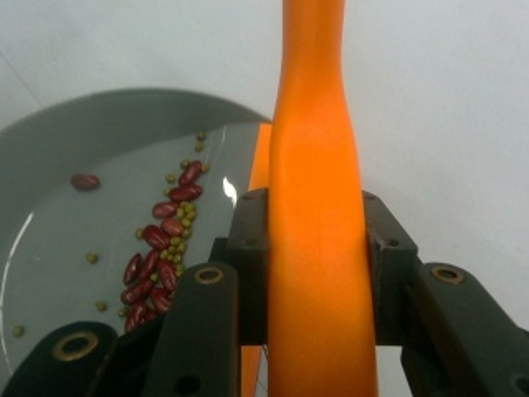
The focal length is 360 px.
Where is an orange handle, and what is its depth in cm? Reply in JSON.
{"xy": [319, 310], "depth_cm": 7.5}
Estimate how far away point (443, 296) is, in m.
0.064
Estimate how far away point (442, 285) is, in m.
0.068
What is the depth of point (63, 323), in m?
0.167
